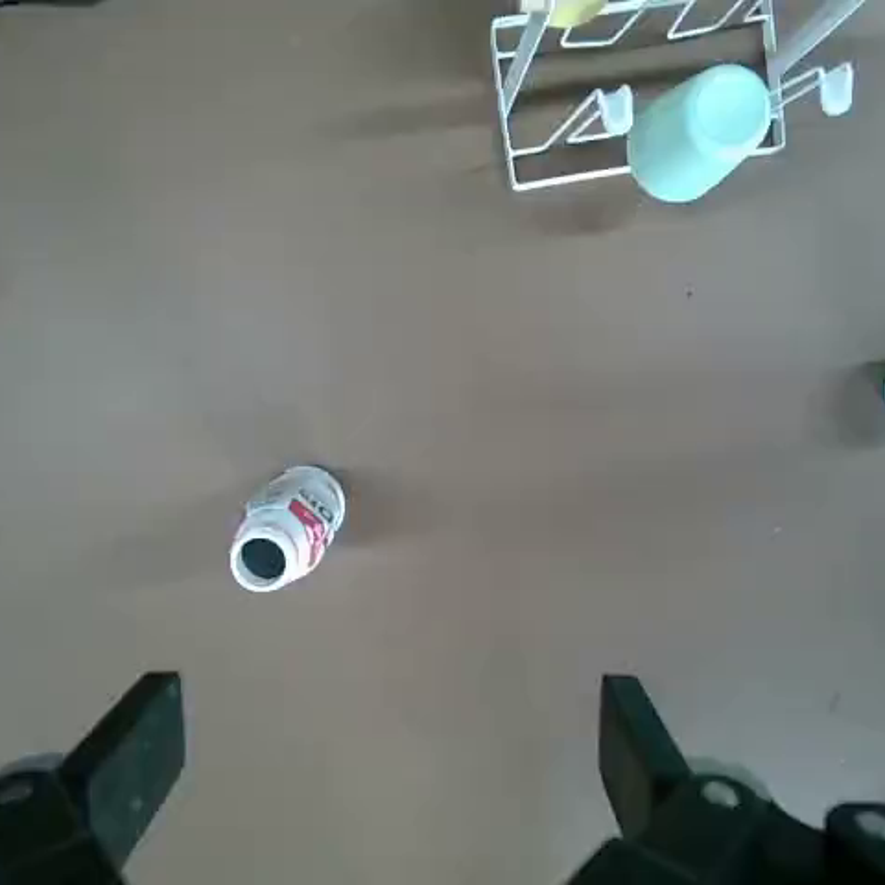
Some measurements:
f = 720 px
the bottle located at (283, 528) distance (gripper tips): 291 mm
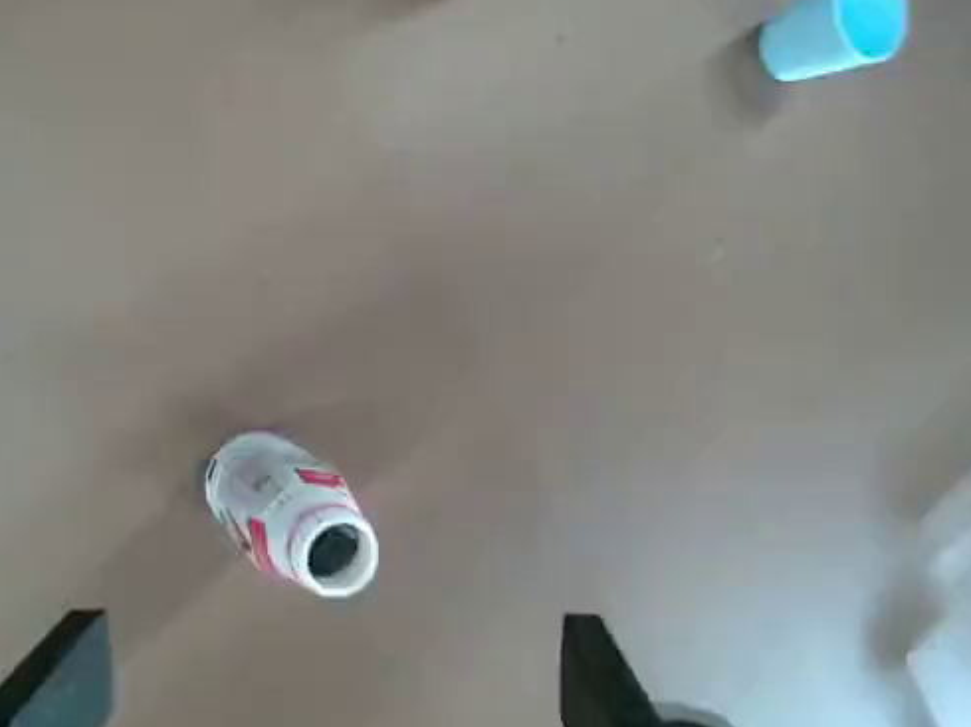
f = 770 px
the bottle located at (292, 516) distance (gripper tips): 202 mm
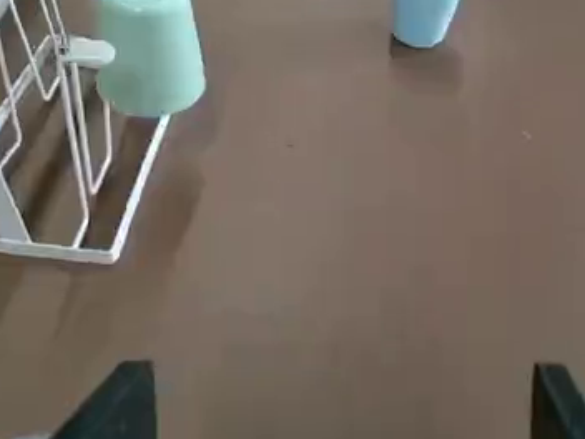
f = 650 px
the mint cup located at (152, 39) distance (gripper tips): 320 mm
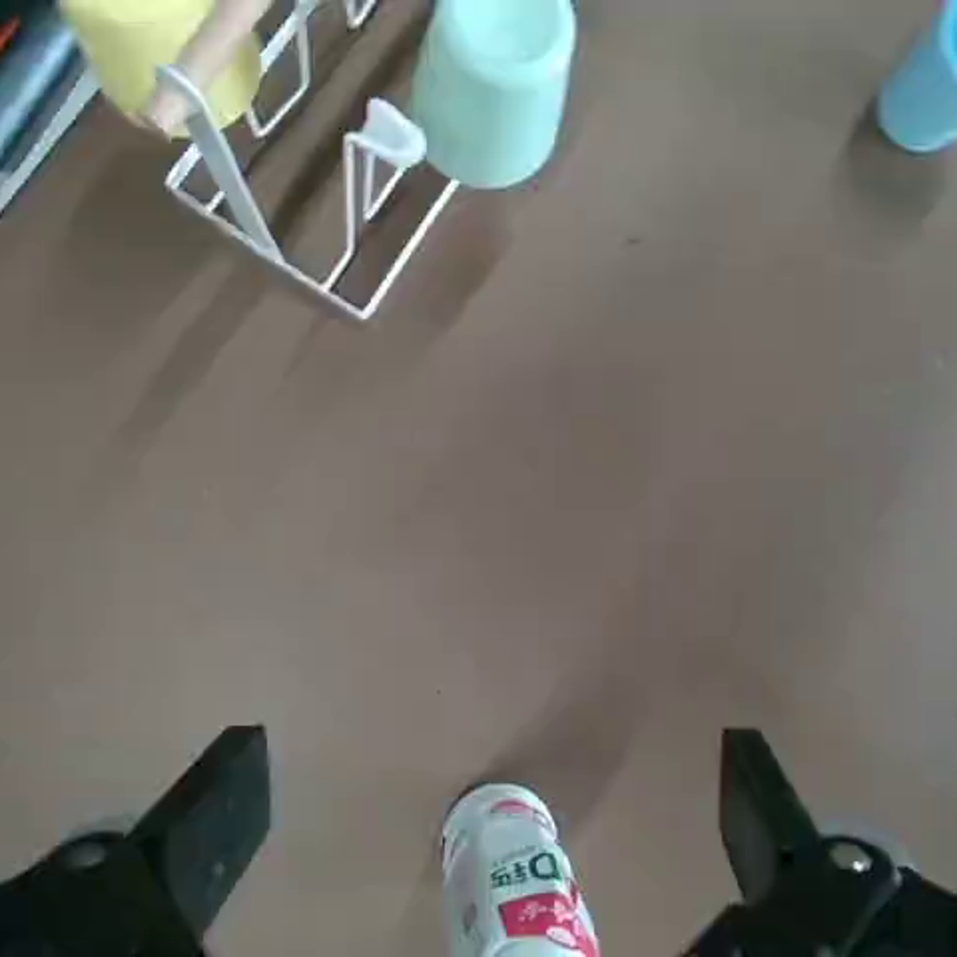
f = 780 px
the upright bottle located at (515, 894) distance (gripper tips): 216 mm
